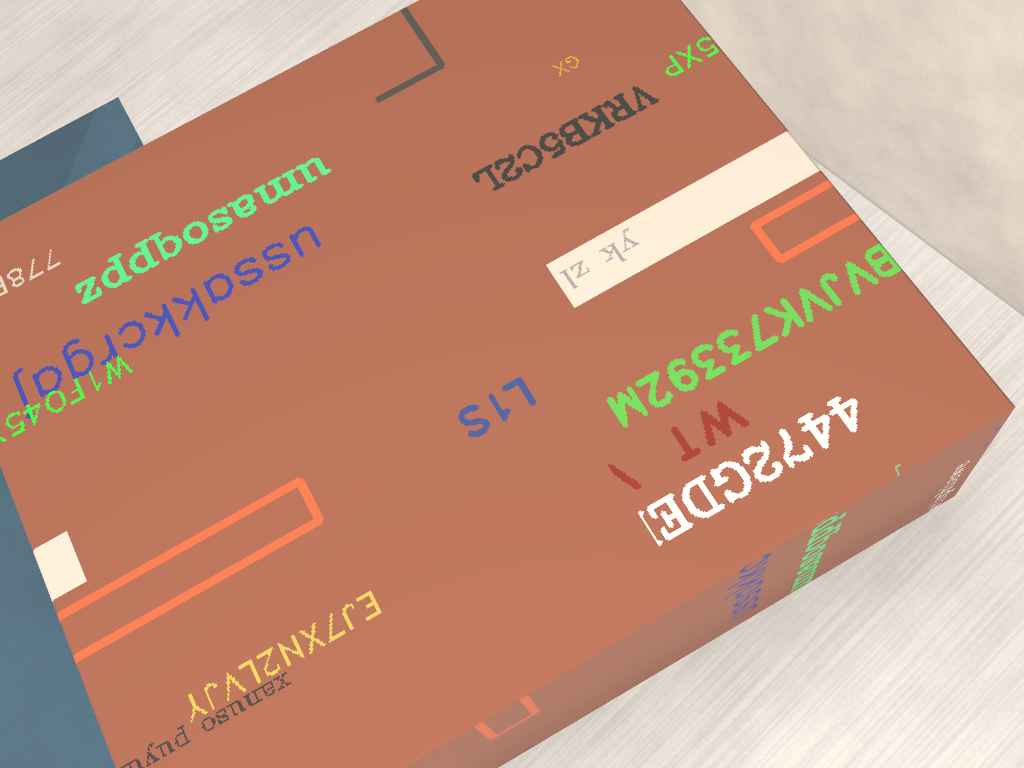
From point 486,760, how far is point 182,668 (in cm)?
7.4

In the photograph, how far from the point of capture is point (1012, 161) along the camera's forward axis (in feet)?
1.573

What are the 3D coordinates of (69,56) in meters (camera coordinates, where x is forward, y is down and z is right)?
(0.404, -0.110, -0.149)

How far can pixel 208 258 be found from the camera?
0.290m

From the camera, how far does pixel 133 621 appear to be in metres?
0.256

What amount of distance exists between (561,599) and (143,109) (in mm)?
236

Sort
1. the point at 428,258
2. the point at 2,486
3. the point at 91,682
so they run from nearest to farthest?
the point at 91,682, the point at 428,258, the point at 2,486

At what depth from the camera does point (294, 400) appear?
272 mm

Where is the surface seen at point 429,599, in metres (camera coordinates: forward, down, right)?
(0.250, 0.045, -0.017)

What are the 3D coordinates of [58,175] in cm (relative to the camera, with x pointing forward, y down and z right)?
(38.4, -6.7, -14.5)

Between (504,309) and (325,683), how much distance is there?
91 millimetres

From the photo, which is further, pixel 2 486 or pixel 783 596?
pixel 2 486

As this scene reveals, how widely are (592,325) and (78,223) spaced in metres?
0.132

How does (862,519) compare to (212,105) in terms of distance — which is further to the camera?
(212,105)

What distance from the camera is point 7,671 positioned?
1.055ft

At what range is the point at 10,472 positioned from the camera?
27.4 centimetres

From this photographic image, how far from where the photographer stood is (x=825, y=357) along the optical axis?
0.259m

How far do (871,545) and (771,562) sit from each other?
60 mm

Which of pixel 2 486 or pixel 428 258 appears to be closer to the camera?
pixel 428 258

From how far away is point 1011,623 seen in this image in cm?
29.4

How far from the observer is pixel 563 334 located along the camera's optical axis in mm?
270

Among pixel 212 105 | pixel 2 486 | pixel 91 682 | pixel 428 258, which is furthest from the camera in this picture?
pixel 212 105

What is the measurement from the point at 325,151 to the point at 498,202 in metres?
0.047
